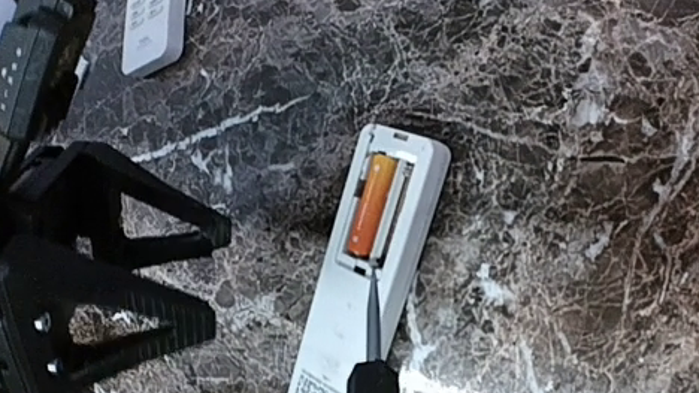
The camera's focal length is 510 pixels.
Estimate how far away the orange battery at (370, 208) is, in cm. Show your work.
Real span ≈ 4.3 cm
Edges: (357, 257), (386, 155)
Span in pixels = √((386 − 357)² + (257 − 155)²) = 106 px
Distance from the camera = focal length × real span / span in pixels = 510 × 4.3 / 106 = 20.7 cm
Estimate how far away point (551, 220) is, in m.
0.189
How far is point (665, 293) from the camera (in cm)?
16.6
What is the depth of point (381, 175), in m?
0.206
